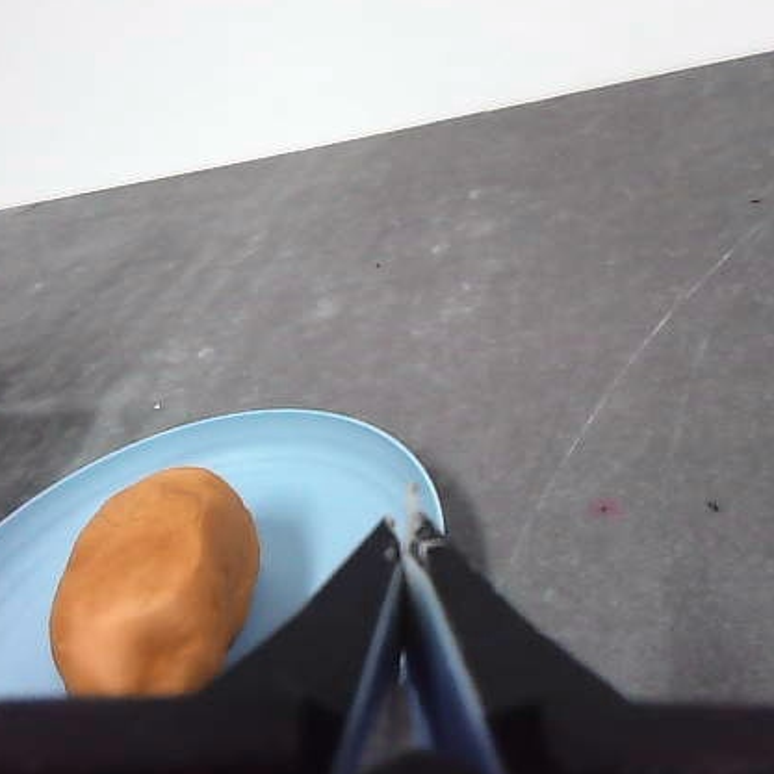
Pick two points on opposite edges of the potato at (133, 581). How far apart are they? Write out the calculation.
Physical size ~ 6.2 cm
Endpoints: (60, 581), (255, 581)
Apparent size = 255 - 60 = 195 px
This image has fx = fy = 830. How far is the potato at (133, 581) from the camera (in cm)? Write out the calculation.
Distance from the camera = focal length * physical size / apparent size = 830 * 6.2 / 195 = 26.4 cm
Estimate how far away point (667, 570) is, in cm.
27.4
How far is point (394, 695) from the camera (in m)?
0.241
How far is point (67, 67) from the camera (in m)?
0.794
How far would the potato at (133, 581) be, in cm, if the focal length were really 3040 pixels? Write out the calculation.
Distance from the camera = focal length * physical size / apparent size = 3040 * 6.2 / 195 = 96.7 cm
